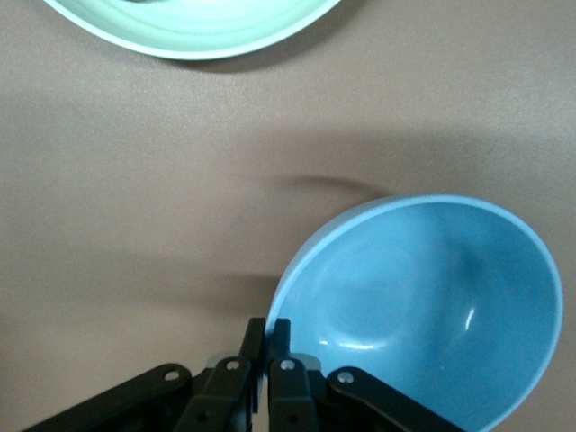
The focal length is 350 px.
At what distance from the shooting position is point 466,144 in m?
0.188

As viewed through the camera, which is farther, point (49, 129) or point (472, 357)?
point (49, 129)

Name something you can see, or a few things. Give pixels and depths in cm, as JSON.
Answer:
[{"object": "blue bowl", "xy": [423, 305], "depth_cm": 18.8}]

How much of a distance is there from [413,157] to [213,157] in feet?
0.361

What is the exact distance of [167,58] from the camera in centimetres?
18.1

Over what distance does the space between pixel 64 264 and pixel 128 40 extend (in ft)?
0.459

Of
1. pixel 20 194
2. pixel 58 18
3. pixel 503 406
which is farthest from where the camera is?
pixel 20 194

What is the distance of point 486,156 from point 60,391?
12.31 inches

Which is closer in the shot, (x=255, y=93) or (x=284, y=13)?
(x=284, y=13)

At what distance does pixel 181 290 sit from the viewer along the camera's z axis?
217mm

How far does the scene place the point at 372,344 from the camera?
195 mm

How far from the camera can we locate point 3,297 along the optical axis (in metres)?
0.222

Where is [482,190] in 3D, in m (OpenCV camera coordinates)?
(0.107, -0.017, 0.194)

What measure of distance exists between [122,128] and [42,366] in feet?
0.574

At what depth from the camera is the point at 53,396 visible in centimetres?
24.2

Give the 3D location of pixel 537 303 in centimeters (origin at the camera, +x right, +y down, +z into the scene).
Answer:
(10.6, 3.6, 14.8)

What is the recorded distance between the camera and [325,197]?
7.79 inches

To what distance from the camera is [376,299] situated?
0.190 metres
